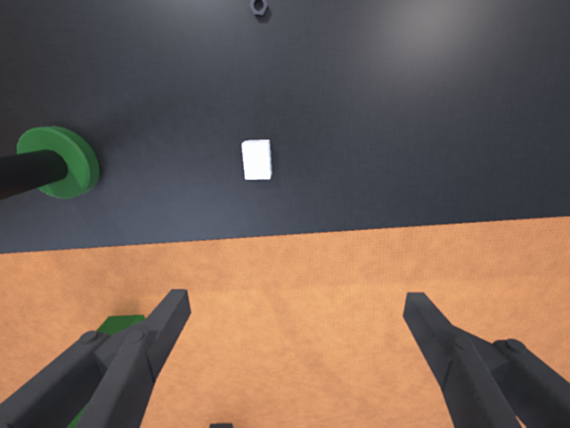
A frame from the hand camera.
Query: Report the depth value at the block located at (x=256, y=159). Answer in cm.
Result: 30.8cm
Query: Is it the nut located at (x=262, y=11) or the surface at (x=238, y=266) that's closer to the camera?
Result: the nut located at (x=262, y=11)
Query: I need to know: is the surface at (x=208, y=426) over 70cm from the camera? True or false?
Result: true
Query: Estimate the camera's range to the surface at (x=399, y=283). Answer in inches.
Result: 48.8in
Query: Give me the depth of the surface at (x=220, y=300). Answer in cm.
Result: 132.4cm
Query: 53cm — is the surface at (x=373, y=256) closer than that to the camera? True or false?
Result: false
